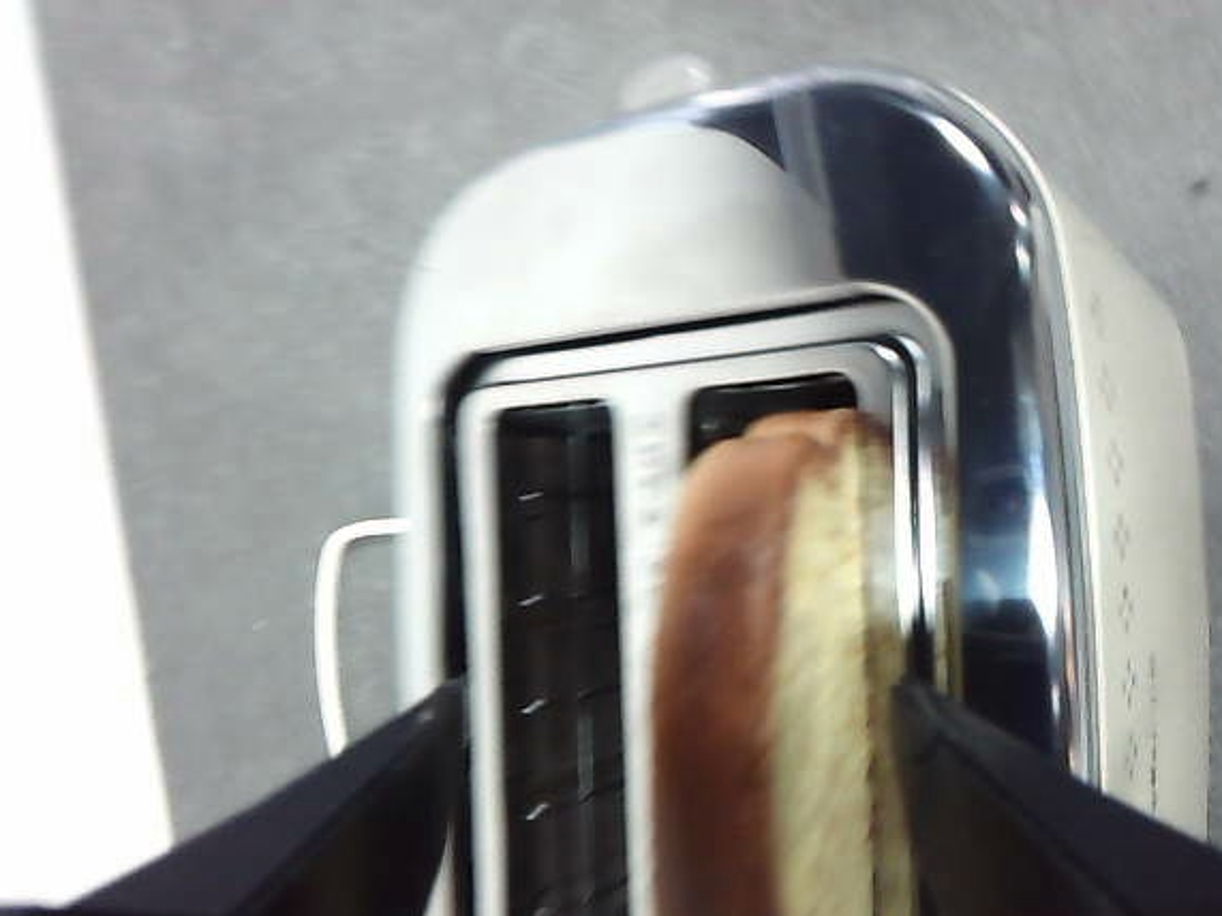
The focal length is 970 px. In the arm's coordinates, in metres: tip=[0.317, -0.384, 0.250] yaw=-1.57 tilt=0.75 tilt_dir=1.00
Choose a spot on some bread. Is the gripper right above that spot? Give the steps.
Bread: at (782, 726)
Spot straight below the gripper: (770, 689)
Error right in the picture ≈ 0.001 m
Error up in the picture ≈ -0.006 m
Picture right, in the arm's axes = (cos(yaw), sin(yaw)) = (cos(-1.57), sin(-1.57)) = (0.001, -1.000)
Picture up, in the arm's axes = (-sin(yaw), cos(yaw)) = (1.000, 0.001)
Move = error right × picture right + error up × picture up = 0.001 × (0.001, -1.000) + (-0.006) × (1.000, 0.001) = (-0.006, -0.001) m
New position = tip + move = (0.317, -0.384) + (-0.006, -0.001) = (0.311, -0.385) m
Length of the move = √((-0.006)² + (-0.001)²) = 0.006 m
Lined up (within 0.02 m)? 0.006 < 0.02, so yes
